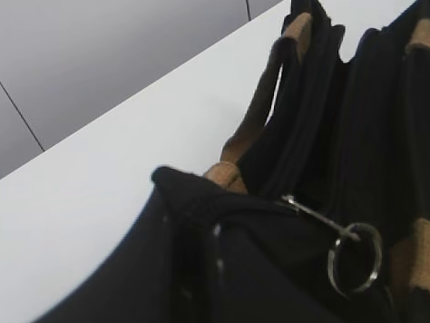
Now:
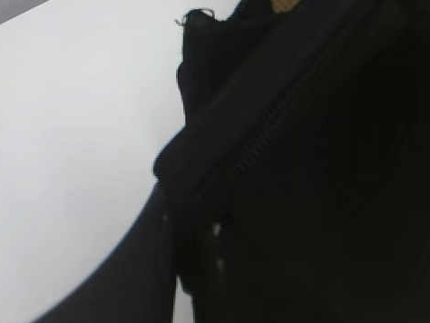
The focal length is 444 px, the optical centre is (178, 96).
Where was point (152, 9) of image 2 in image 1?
[117, 171]
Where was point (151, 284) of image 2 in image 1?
on the gripper
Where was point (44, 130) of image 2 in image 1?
[19, 313]
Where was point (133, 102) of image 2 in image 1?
hidden
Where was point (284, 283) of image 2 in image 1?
on the gripper
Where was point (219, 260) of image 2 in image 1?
on the gripper
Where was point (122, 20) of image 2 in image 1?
[90, 184]
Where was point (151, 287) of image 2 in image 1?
on the gripper
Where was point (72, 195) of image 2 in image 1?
out of view
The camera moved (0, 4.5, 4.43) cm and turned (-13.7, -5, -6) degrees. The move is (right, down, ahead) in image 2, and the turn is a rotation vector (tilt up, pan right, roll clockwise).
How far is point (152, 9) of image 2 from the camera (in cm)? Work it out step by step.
Same point in image 1: (117, 171)
Lens distortion: small
Without the rotation = (117, 171) rotated by (13.7, 5, 6) degrees = (155, 59)
Disparity in y = 59 - 9 = 50 px
Pixels from centre = 59 - 96 = -37 px
Depth = (focal length · move down - pixels from centre · move ahead) / disparity = (444 · 4.5 - (-37) · 4.43) / 50 = (1998 - (-163.91)) / 50 = 2161.91 / 50 = 43.2 cm
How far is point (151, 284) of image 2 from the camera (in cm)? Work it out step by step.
Same point in image 1: it moves with the camera, so can't triangulate
Depth by eye ≈ 7.2 cm
